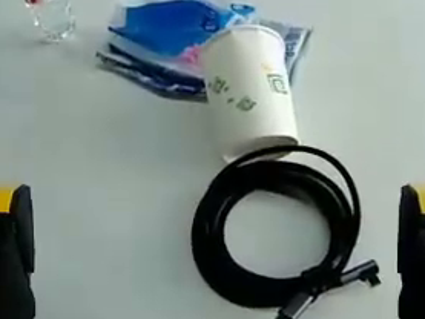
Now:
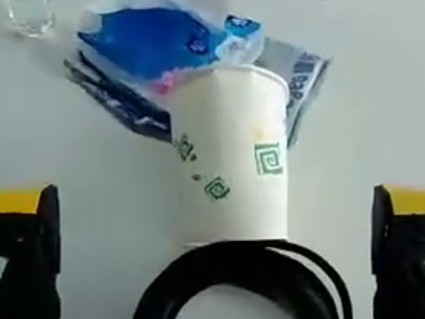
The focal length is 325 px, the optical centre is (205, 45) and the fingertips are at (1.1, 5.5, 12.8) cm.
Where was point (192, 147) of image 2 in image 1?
[224, 83]
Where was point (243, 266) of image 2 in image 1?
[270, 172]
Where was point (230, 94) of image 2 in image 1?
[245, 45]
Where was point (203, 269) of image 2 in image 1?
[244, 173]
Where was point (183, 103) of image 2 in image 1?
[212, 56]
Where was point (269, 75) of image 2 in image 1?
[270, 32]
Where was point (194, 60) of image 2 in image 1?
[208, 36]
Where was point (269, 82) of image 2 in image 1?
[270, 36]
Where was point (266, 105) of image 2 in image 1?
[270, 50]
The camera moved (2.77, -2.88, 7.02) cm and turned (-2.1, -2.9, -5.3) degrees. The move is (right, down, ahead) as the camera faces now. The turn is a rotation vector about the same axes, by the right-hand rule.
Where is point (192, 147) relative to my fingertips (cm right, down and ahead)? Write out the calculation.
In image 1: (224, 83)
Lens distortion: small
Without the rotation = (224, 83) rotated by (2.1, 2.9, 5.3) degrees = (237, 73)
Disparity in y = 73 - 147 = -74 px
Pixels from centre = 73 - 45 = 28 px
Depth = (focal length * move down - pixels from centre * move ahead) / disparity = (325 * (-2.88) - 28 * 7.02) / (-74) = (-936 - 196.56) / (-74) = -1132.56 / (-74) = 15.3 cm
Right of the camera ~ -0.6 cm
Down from the camera ~ 5.0 cm
Offset = (right, down, depth) - fingertips = (-0.6, 5.0, 15.3) - (1.1, 5.5, 12.8) = (-1.7, -0.5, 2.5) cm
Between the fingers? no
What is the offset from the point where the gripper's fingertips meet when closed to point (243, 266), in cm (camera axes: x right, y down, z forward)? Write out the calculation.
In image 1: (270, 172)
Lens distortion: too large to triangulate
Estimated depth ~ 13.8 cm
Right of the camera ~ 1.9 cm
Down from the camera ~ 11.4 cm
Offset = (right, down, depth) - fingertips = (1.9, 11.4, 13.8) - (1.1, 5.5, 12.8) = (0.8, 5.9, 1.0) cm
Between the fingers? no
